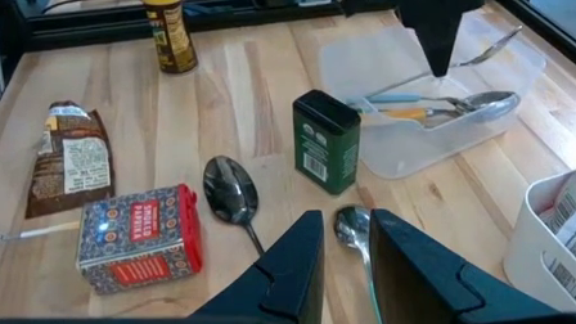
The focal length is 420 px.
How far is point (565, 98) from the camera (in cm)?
50.1
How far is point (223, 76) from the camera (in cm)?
53.5
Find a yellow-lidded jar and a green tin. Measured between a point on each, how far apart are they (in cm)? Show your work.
Yellow-lidded jar: pixel (165, 23), depth ≈ 48.7 cm
Green tin: pixel (328, 136), depth ≈ 34.3 cm
Difference across the image ≈ 23.3 cm
Depth difference = 48.7 − 34.3 = 14.4 cm
Total distance = √(difference across the image² + depth difference²) = √(23.3² + 14.4²) = 27.4 cm
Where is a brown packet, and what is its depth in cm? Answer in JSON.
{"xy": [70, 157], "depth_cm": 40.5}
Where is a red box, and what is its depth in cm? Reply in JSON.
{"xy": [138, 238], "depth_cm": 30.6}
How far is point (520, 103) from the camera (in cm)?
49.2
